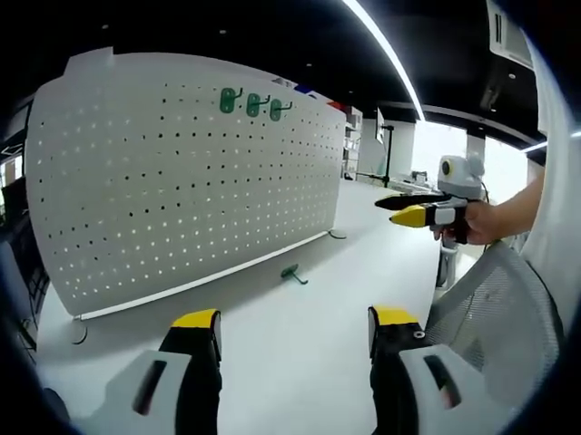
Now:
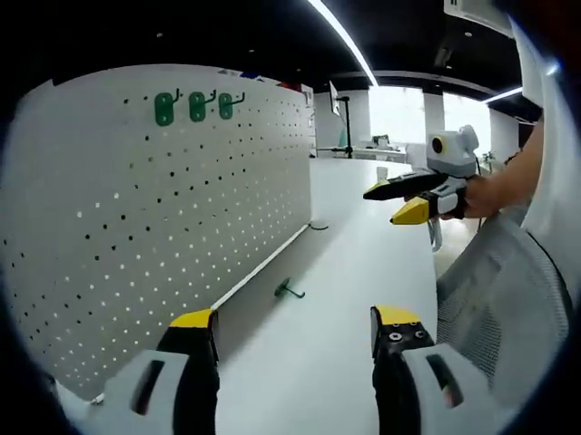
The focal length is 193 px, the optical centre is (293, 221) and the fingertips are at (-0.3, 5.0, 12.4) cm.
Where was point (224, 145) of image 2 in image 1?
[269, 141]
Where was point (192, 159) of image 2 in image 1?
[242, 146]
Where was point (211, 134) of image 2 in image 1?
[260, 130]
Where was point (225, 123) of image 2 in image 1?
[273, 124]
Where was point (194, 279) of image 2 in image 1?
[205, 257]
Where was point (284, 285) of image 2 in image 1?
[292, 271]
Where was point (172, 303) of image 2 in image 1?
[180, 270]
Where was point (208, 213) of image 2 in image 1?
[242, 192]
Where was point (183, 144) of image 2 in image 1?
[237, 132]
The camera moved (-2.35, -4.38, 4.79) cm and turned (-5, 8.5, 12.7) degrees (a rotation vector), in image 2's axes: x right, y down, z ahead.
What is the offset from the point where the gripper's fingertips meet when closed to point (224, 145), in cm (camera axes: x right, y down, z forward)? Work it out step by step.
Match in image 1: (269, 141)
Lens distortion: too large to triangulate
Estimated depth ≈ 26.2 cm
Right of the camera ≈ -10.4 cm
Down from the camera ≈ -11.5 cm
From the fingertips = (right, down, depth) - fingertips = (-10.4, -11.5, 26.2) - (-0.3, 5.0, 12.4) = (-10.1, -16.5, 13.8) cm
Between the fingers? no
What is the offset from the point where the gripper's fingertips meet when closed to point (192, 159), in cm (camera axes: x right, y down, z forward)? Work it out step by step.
Match in image 1: (242, 146)
Lens distortion: significant, but it mostly cancels in the depth
With the camera's turn undone = (242, 146) rotated by (5, -8.5, -12.7) degrees = (188, 139)
Disparity in y = 139 - 159 = -20 px
Pixels from centre = 139 - 221 = -82 px
Depth = (focal length · move down - pixels from centre · move ahead) / disparity = (193 · (-4.38) - (-82) · 4.79) / (-20) = (-845.34 - (-392.78)) / (-20) = -452.56 / (-20) = 22.6 cm
Right of the camera ≈ -13.6 cm
Down from the camera ≈ -8.4 cm
From the fingertips = (right, down, depth) - fingertips = (-13.6, -8.4, 22.6) - (-0.3, 5.0, 12.4) = (-13.3, -13.4, 10.2) cm
Between the fingers? no
